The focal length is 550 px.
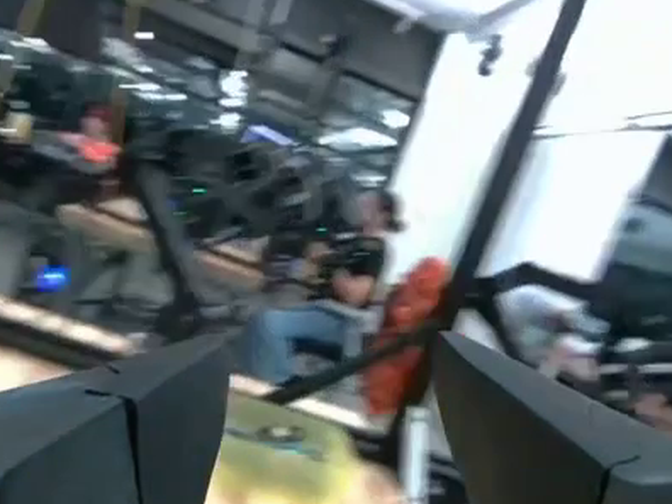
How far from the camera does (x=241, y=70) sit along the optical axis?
15.287 ft

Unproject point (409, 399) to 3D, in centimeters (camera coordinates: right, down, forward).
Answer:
(11.3, 23.2, 87.3)

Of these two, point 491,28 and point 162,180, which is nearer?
point 162,180

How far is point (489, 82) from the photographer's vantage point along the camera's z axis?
4.710m

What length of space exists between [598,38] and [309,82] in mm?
2226

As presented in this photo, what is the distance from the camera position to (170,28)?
175.26 inches

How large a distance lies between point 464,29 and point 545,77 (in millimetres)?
4415

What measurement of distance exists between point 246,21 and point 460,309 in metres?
4.383

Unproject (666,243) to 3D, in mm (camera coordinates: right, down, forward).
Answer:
(2700, -66, 4799)

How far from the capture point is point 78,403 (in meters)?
0.060

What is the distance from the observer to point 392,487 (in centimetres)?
81.2

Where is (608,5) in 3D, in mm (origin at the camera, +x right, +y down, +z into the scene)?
(1881, -1714, 4046)

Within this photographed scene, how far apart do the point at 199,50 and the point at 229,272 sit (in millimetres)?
2999

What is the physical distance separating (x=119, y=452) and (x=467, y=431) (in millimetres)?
55

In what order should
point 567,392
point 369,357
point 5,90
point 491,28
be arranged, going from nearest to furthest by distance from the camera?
point 567,392 < point 369,357 < point 5,90 < point 491,28

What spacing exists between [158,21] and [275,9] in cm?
98.6

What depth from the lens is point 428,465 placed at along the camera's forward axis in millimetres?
891

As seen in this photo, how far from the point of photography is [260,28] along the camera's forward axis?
4650 millimetres

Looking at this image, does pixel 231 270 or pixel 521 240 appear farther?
pixel 521 240

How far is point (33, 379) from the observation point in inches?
26.77

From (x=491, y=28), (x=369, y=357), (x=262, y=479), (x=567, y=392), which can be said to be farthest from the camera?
(x=491, y=28)

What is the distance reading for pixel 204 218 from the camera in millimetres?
662

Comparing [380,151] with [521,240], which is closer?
[521,240]
